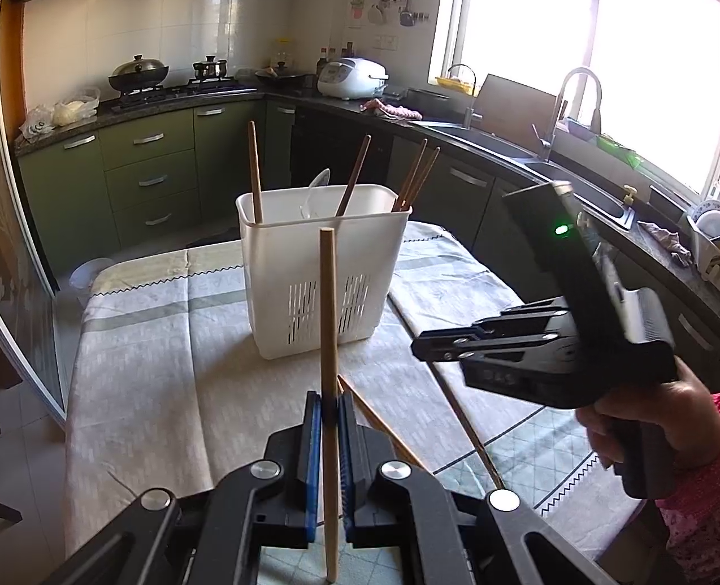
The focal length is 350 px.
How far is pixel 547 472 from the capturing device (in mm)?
278

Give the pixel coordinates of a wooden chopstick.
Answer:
(326,309)

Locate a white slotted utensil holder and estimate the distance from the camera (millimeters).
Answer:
[283,263], 271 millimeters

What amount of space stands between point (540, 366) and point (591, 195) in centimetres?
120.1

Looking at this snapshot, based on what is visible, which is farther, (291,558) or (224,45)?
(224,45)

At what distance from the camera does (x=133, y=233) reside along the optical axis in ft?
4.849

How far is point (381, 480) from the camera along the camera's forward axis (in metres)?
0.074

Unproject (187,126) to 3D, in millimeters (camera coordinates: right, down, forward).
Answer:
(-796, -810, 1378)

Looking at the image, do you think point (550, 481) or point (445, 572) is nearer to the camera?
point (445, 572)

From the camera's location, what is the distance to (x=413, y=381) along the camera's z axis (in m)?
0.350

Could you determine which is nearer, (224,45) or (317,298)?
(317,298)

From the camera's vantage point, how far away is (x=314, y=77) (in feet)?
5.647

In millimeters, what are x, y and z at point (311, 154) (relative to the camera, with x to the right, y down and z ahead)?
(-208, -625, 1469)

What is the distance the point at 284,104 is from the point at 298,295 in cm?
151.2

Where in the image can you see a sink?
[573,173]

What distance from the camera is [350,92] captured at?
4.621 feet

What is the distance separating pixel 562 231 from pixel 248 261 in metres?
0.223

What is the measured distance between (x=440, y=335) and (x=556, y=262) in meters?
0.112

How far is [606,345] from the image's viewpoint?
0.132 meters

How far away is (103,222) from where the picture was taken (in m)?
1.322
